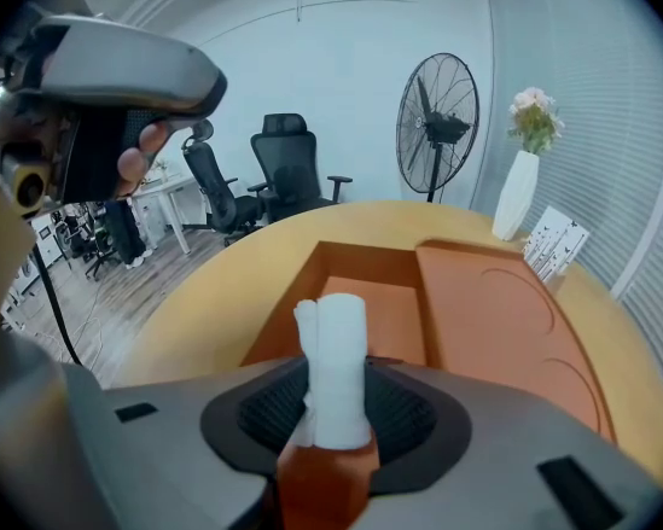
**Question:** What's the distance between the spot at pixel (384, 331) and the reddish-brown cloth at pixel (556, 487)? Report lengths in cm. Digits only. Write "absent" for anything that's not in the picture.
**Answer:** absent

**Question:** farther from camera: the spot at pixel (465, 363) than the spot at pixel (366, 188)? (yes/no)
**Answer:** no

**Question:** Check whether the spot at pixel (394, 354) lies at a greater depth than the spot at pixel (297, 260). (yes/no)
**Answer:** no

**Question:** Estimate, in the real 3D scene, the distance from the white roll at pixel (337, 355) to the spot at pixel (454, 153). Report lengths in cm. Digits only. Write "absent" for anything that's not in the picture.
**Answer:** 113.1

